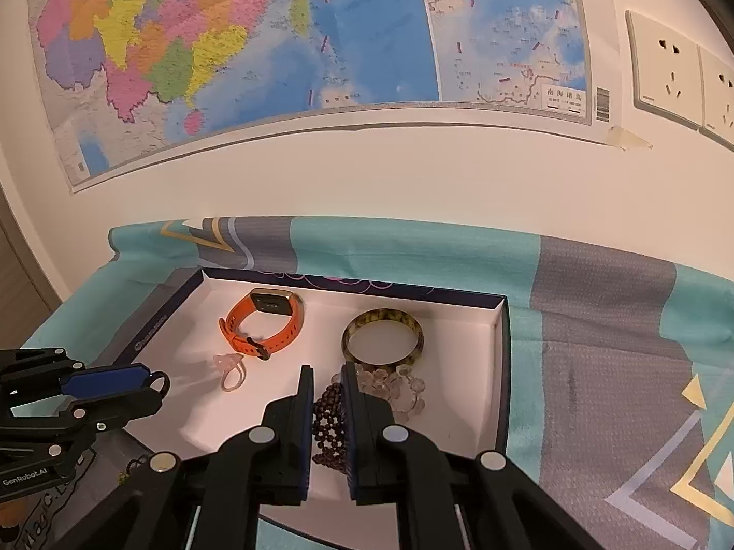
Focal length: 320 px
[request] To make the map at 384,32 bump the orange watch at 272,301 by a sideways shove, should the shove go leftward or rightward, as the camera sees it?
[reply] leftward
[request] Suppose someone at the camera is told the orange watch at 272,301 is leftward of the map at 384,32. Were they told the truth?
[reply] yes
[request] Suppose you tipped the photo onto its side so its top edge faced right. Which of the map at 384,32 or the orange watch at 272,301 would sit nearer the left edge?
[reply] the orange watch
